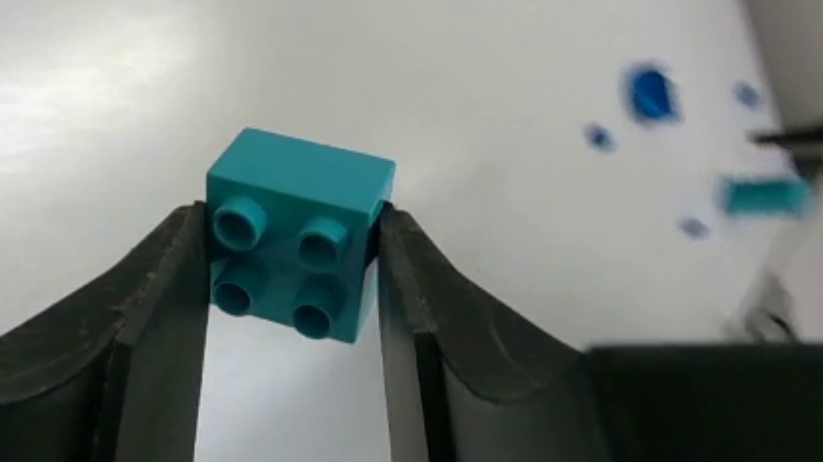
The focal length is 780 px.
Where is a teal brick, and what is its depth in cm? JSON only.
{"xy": [292, 203], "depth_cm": 13.7}
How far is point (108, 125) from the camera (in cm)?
34.5
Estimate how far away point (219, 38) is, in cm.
38.6
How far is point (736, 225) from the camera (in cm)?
73.7
